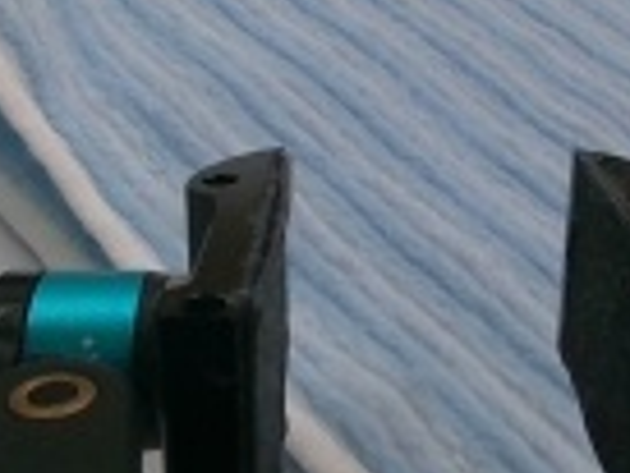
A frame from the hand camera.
**Say the depth of the spot at pixel x=227, y=48.**
21.9 centimeters

**Which one is deeper in the image, the spot at pixel x=319, y=149 or the spot at pixel x=627, y=34?**
the spot at pixel x=627, y=34

**Which is nearer to the camera, would you say: the spot at pixel x=227, y=355 or the spot at pixel x=494, y=94?**
the spot at pixel x=227, y=355

**how far away is the spot at pixel x=393, y=185 from the camera in this shot**
20.3 centimeters

**In this image, is the spot at pixel x=144, y=323 over 16 centimeters away from the camera?**
no

**Next, the distance between the spot at pixel x=144, y=323 and the spot at pixel x=319, y=149.**
12.8 centimeters

